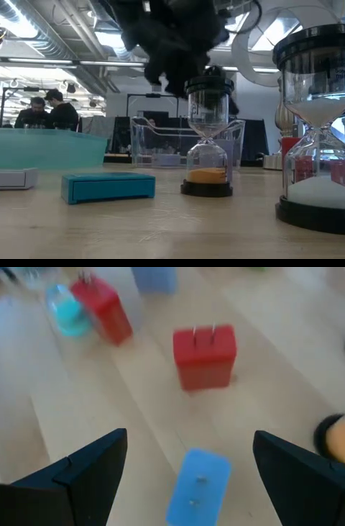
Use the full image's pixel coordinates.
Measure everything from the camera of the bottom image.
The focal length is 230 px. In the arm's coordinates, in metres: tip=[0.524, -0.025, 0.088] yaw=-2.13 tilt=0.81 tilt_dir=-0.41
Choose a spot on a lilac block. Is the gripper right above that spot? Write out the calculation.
Lilac block: at (198, 487)
Spot straight below the gripper: (194, 455)
Error right in the image ≈ 0.001 m
Error up in the image ≈ -0.018 m
Image right, in the arm's axes = (cos(yaw), sin(yaw)) = (cos(-2.13), sin(-2.13)) = (-0.531, -0.848)
Image up, in the arm's axes = (-sin(yaw), cos(yaw)) = (0.848, -0.531)
Move = error right × image right + error up × image up = 0.001 × (-0.531, -0.848) + (-0.018) × (0.848, -0.531) = (-0.016, 0.009) m
New position = tip + move = (0.524, -0.025) + (-0.016, 0.009) = (0.508, -0.016) m
Length of the move = √((-0.016)² + 0.009²) = 0.018 m
Lined up (within 0.02 m)? 0.018 < 0.02, so yes
